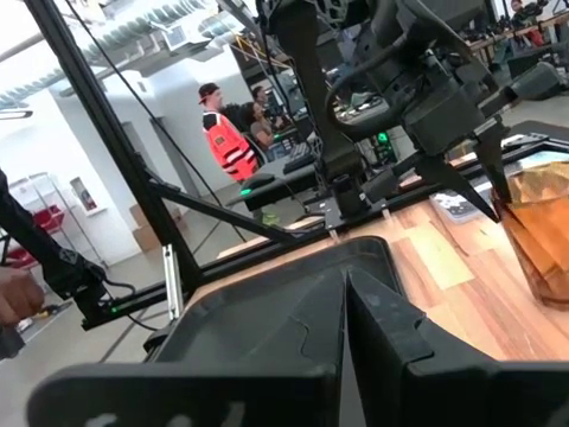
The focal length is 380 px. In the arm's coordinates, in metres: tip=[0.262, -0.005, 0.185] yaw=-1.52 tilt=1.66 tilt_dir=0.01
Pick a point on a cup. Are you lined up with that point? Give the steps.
Cup: at (555, 217)
Where the gripper would land if lowered straight down: below the image
Error right in the image ≈ 0.159 m
Error up in the image ≈ 0.190 m
Image right, in the arm's axes = (cos(yaw), sin(yaw)) = (cos(-1.52), sin(-1.52)) = (0.051, -0.999)
Image up, in the arm's axes = (-sin(yaw), cos(yaw)) = (0.999, 0.051)
Move = error right × image right + error up × image up = 0.159 × (0.051, -0.999) + 0.190 × (0.999, 0.051) = (0.198, -0.149) m
New position = tip + move = (0.262, -0.005) + (0.198, -0.149) = (0.460, -0.154) m
Length of the move = √(0.198² + (-0.149)²) = 0.248 m
Lined up (within 0.02 m)? 0.248 ≥ 0.02, so no
